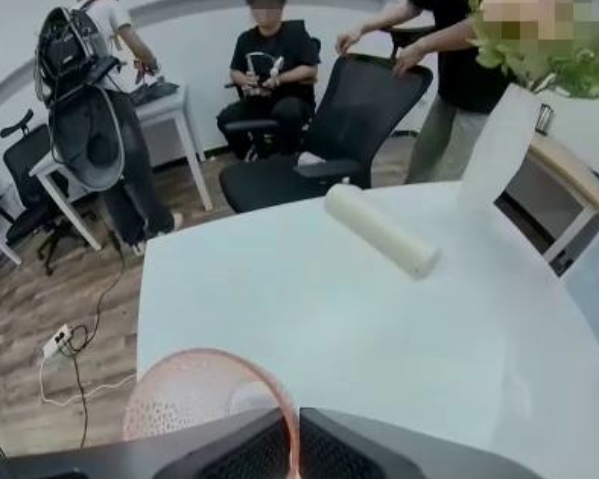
Input: By what amount is the surface at 385,166 deeper than the surface at 102,280, in millimetres? No need to be exact. Format: JSON
Output: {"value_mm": 901}
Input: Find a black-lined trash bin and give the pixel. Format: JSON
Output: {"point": null}
Input: Compute the norm of the vector from the surface at 110,297 to the surface at 406,142. I need it in millimetres. No need to be exact. Format: JSON
Output: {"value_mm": 3007}
Input: Where in the image can you see the white roll? Format: JSON
Output: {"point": [382, 231]}
